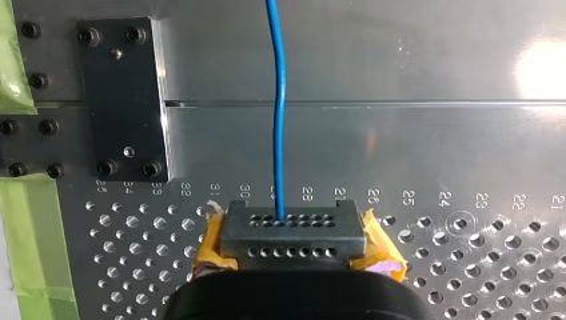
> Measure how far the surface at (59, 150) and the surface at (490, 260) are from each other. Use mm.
282 millimeters.
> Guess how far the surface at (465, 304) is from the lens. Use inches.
9.8 inches.
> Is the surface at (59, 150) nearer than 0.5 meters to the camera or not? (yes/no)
Yes.
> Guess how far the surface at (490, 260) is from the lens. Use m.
0.240 meters.
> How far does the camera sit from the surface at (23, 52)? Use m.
0.254 meters.
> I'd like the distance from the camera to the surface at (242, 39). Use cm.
23.0 centimeters.
